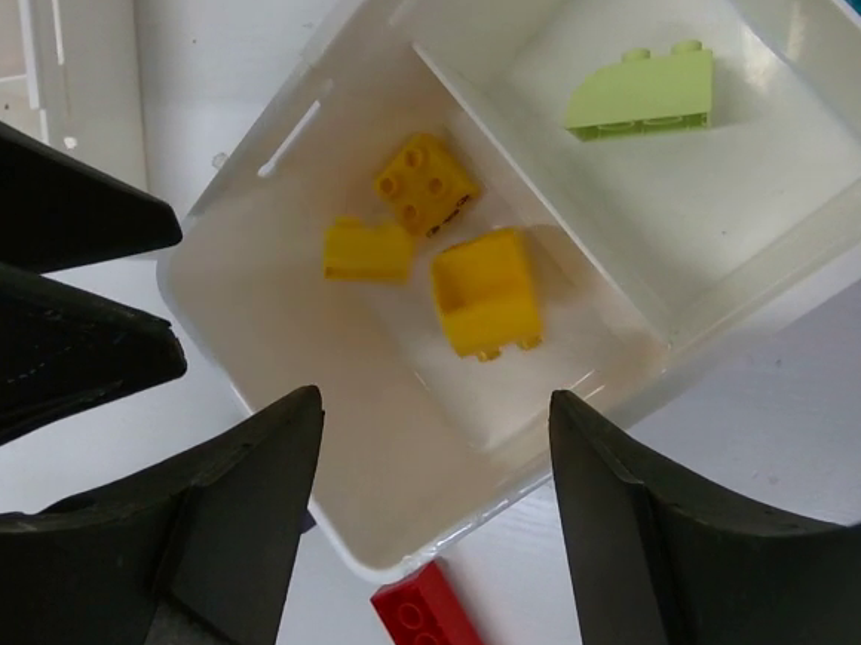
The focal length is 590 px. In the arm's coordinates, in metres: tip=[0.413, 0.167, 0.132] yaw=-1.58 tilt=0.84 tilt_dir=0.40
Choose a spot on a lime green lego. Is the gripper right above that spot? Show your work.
Lime green lego: at (639, 95)
Where the gripper would land: (549, 344)
Offset right in the image ≈ 0.039 m
Offset up in the image ≈ 0.090 m
Image right, in the arm's axes = (cos(yaw), sin(yaw)) = (cos(-1.58), sin(-1.58)) = (-0.009, -1.000)
Image up, in the arm's axes = (-sin(yaw), cos(yaw)) = (1.000, -0.009)
Move = offset right * image right + offset up * image up = 0.039 * (-0.009, -1.000) + 0.090 * (1.000, -0.009) = (0.090, -0.040) m
Goal = tip + move = (0.413, 0.167) + (0.090, -0.040) = (0.503, 0.127) m
Length of the move = sqrt(0.090^2 + (-0.040)^2) = 0.098 m
Lined up (within 0.02 m)? 0.098 >= 0.02, so no
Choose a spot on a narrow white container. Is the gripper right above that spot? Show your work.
Narrow white container: at (685, 243)
Where the gripper would land: (549, 344)
Offset right in the image ≈ 0.054 m
Offset up in the image ≈ 0.042 m
Image right, in the arm's axes = (cos(yaw), sin(yaw)) = (cos(-1.58), sin(-1.58)) = (-0.009, -1.000)
Image up, in the arm's axes = (-sin(yaw), cos(yaw)) = (1.000, -0.009)
Move = offset right * image right + offset up * image up = 0.054 * (-0.009, -1.000) + 0.042 * (1.000, -0.009) = (0.042, -0.054) m
Goal = tip + move = (0.413, 0.167) + (0.042, -0.054) = (0.455, 0.113) m
Length of the move = sqrt(0.042^2 + (-0.054)^2) = 0.068 m
Lined up (within 0.02 m)? 0.068 >= 0.02, so no
